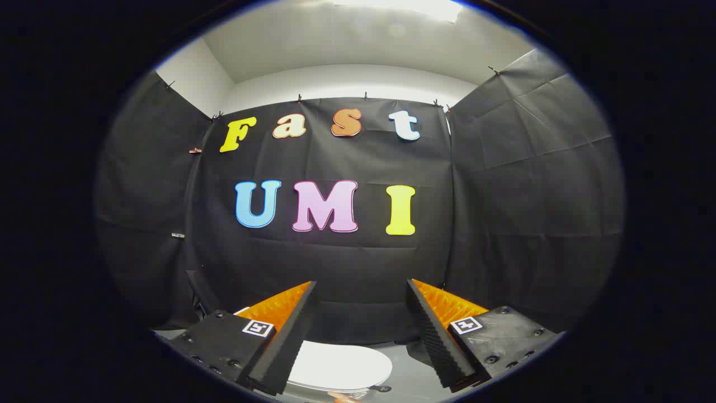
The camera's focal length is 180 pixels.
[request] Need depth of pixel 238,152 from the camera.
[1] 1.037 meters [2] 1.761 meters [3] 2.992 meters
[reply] [1] 1.037 meters
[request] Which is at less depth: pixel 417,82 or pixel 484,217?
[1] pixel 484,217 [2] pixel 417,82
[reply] [1] pixel 484,217
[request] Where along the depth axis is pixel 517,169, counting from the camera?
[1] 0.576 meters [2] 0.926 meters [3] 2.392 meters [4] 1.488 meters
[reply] [1] 0.576 meters
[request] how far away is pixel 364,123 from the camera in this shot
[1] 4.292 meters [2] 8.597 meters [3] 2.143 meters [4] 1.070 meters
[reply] [4] 1.070 meters
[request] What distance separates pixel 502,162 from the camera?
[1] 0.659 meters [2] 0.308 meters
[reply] [1] 0.659 meters
